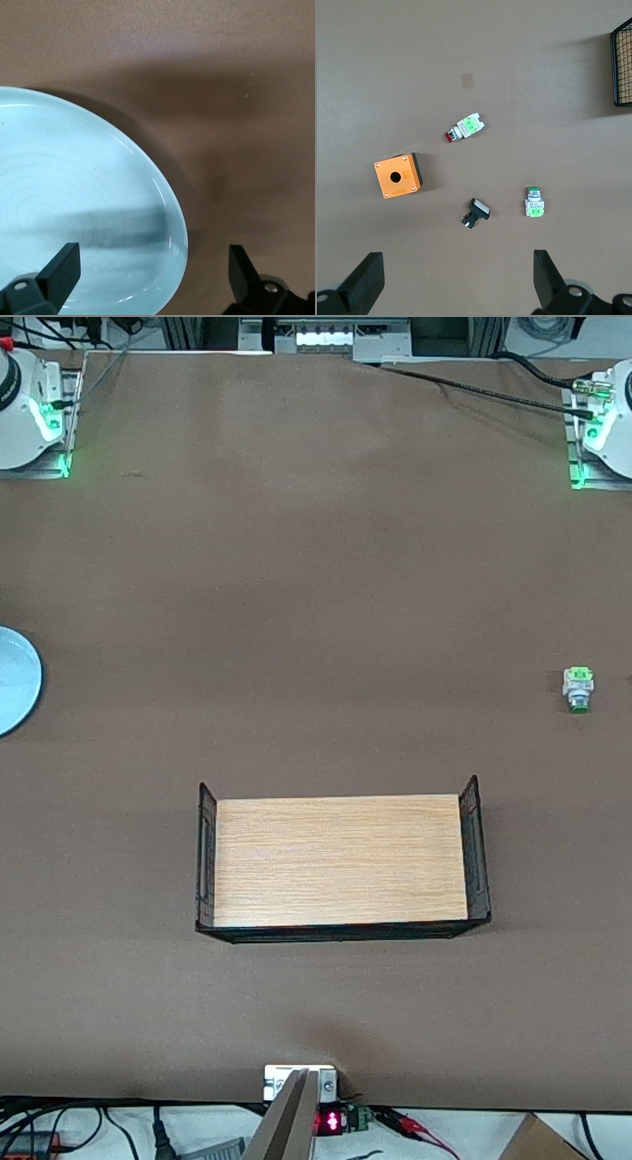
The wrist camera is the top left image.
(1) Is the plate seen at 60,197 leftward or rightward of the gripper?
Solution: Left.
